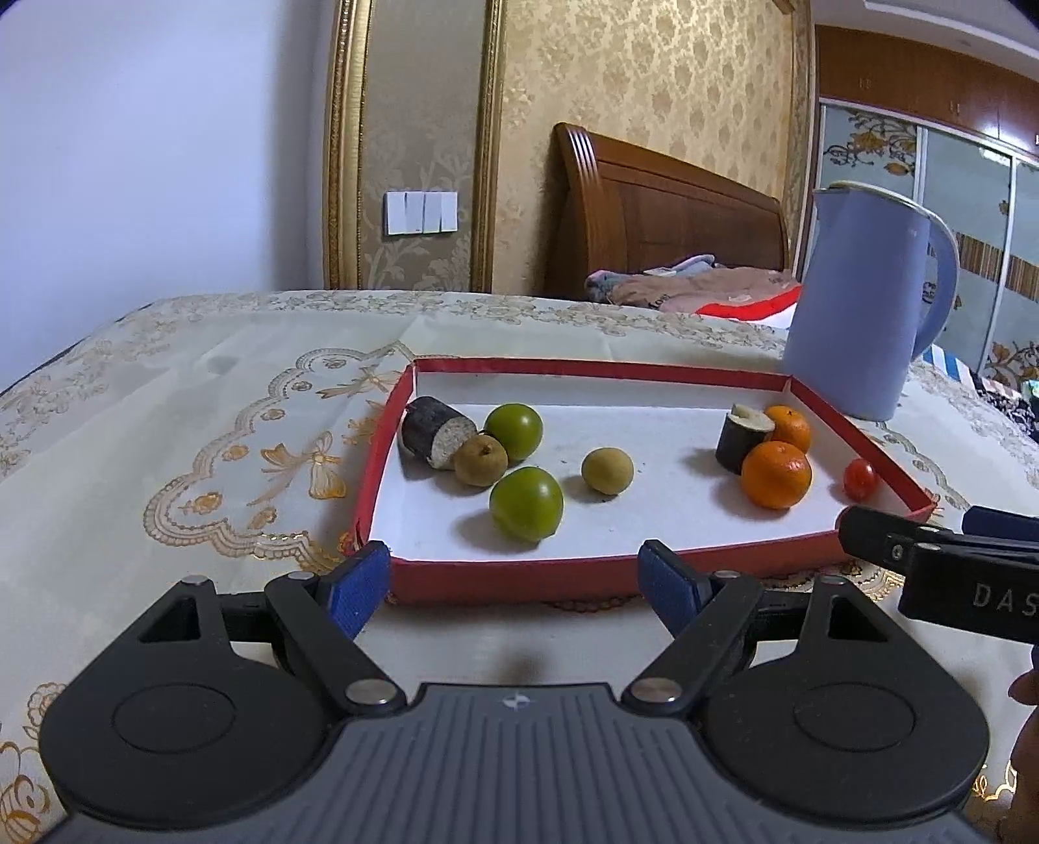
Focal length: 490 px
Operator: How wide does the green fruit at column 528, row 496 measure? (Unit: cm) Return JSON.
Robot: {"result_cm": 3.4}
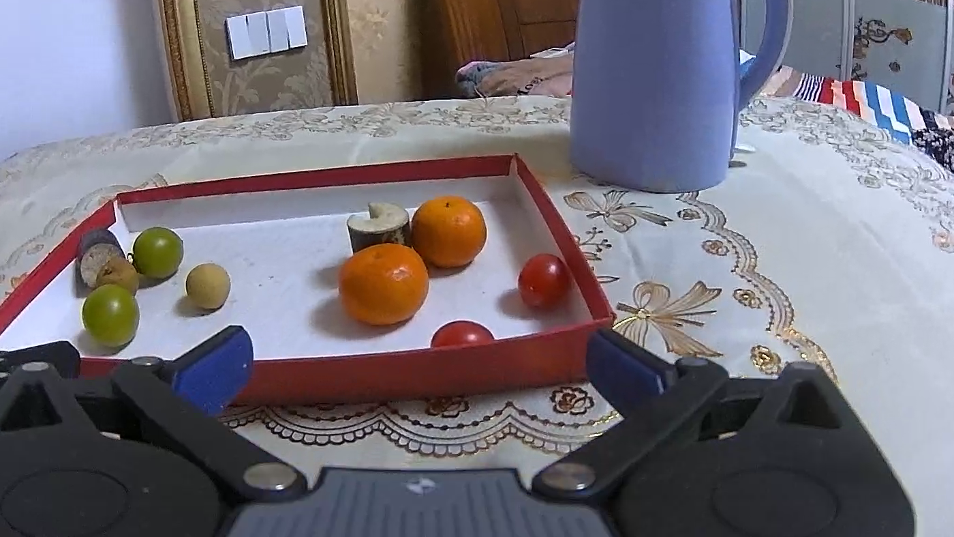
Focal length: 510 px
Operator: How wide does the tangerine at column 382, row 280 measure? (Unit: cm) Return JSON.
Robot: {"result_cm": 4.3}
